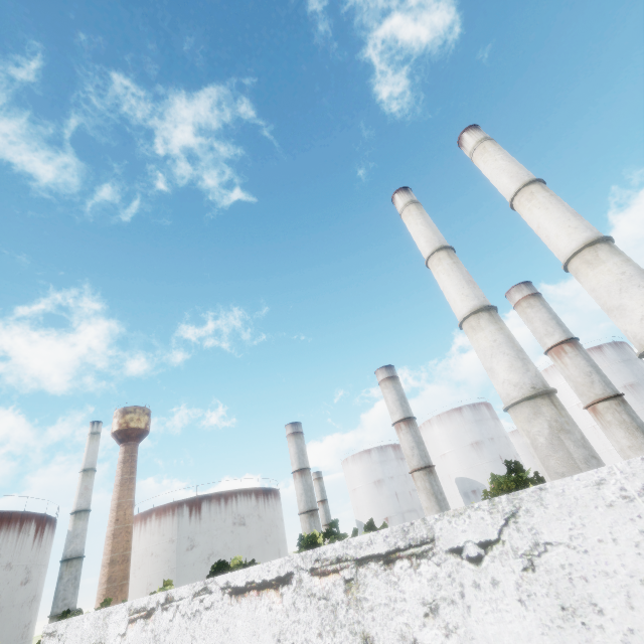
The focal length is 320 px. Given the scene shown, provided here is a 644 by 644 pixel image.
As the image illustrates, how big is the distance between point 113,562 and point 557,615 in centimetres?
7816

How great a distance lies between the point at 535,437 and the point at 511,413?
5.79ft

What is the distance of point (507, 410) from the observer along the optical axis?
19141mm

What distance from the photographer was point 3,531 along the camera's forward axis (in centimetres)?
7125

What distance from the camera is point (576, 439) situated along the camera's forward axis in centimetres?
1641

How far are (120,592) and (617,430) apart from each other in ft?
280

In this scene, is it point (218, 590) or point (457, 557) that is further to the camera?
point (218, 590)

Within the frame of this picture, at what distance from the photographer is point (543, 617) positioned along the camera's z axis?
64.9 inches

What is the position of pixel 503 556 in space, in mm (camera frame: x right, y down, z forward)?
(1032, 1335, 1829)

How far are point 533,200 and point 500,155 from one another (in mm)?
5194

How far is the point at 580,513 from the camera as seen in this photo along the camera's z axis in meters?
1.67

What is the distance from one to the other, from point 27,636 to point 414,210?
11891 cm

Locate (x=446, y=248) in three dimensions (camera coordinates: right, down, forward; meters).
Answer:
(9.65, -5.75, 25.02)

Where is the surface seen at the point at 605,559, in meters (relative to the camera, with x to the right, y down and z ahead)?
(1.37, 1.15, 1.56)

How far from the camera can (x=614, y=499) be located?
5.24ft

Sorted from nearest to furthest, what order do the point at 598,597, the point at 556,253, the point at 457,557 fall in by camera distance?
the point at 598,597, the point at 457,557, the point at 556,253

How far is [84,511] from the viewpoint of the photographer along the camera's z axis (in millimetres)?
78188

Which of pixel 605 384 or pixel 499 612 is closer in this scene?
pixel 499 612

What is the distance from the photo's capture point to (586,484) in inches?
66.3

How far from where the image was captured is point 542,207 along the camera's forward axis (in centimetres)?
2056

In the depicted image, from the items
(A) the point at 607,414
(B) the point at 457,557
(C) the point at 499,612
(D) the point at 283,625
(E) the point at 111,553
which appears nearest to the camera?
(C) the point at 499,612

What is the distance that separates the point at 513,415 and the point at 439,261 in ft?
39.1
